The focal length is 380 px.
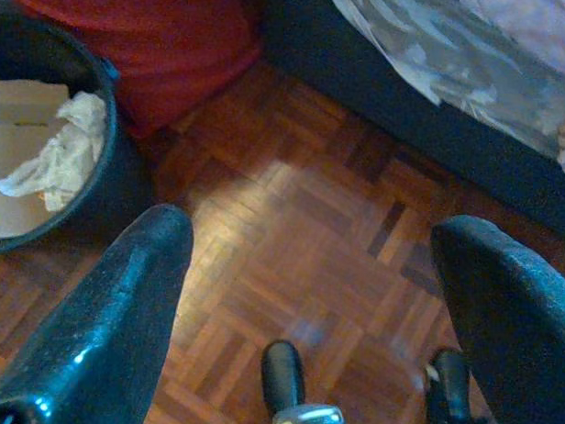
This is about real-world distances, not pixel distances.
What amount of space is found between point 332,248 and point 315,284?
74 mm

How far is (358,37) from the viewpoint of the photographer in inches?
21.58

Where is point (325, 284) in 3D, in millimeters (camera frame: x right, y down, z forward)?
(78, 133, 684)

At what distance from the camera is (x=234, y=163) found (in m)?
0.719

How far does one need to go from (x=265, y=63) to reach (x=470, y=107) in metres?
0.422

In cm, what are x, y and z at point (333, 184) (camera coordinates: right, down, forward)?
(9.9, -5.5, 73.0)

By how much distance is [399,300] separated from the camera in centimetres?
69.3

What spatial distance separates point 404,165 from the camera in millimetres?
755

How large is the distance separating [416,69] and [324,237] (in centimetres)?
32.9

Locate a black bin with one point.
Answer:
(127, 184)

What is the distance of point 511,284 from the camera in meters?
0.070

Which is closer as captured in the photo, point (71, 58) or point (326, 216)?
point (71, 58)

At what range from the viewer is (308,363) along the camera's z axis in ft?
2.146

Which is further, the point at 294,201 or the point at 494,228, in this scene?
the point at 294,201

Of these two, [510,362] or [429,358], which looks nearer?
[510,362]

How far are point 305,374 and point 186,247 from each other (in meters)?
0.624

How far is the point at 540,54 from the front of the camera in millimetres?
405

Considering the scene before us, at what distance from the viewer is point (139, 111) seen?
0.656m
